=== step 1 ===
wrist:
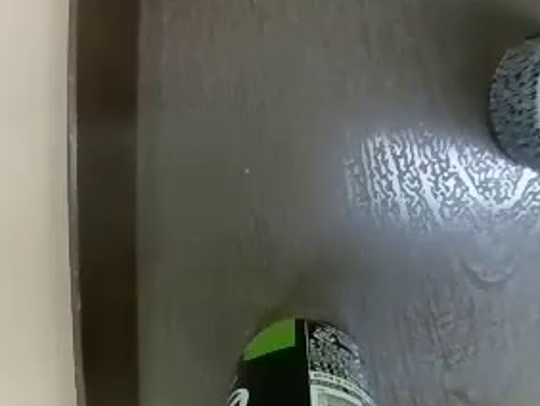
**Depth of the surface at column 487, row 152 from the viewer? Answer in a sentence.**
Measured from the camera, the surface at column 487, row 152 is 9.8 inches away.

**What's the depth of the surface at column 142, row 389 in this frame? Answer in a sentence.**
The depth at the surface at column 142, row 389 is 10.4 inches.

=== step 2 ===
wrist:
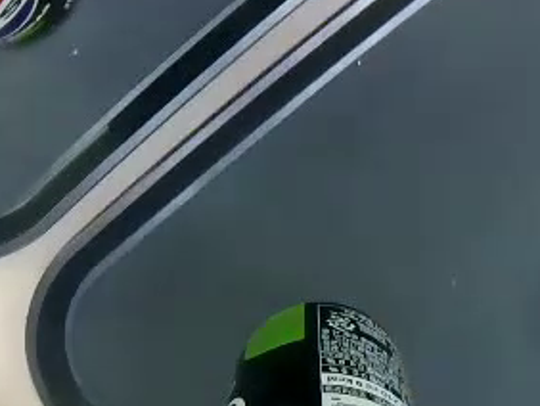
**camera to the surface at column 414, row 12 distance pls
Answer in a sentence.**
The estimated depth of the surface at column 414, row 12 from the camera is 10.0 inches.

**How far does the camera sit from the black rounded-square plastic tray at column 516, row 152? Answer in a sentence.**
Relative to the camera, the black rounded-square plastic tray at column 516, row 152 sits at a depth of 10.5 inches.

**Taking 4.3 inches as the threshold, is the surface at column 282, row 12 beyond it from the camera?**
yes

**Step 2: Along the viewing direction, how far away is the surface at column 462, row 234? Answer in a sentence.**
The surface at column 462, row 234 appears at a camera distance of 10.7 inches.

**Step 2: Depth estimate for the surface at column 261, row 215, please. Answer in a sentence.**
Along the camera's viewing axis, the surface at column 261, row 215 is 10.5 inches out.

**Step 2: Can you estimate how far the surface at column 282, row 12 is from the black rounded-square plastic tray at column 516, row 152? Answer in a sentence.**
The estimated distance from the surface at column 282, row 12 to the black rounded-square plastic tray at column 516, row 152 is 4.2 inches.

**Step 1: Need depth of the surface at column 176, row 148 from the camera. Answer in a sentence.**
The distance between the camera and the surface at column 176, row 148 comes out to 9.8 inches.

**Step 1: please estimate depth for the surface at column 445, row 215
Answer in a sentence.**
The surface at column 445, row 215 lies at roughly 9.9 inches from the camera.

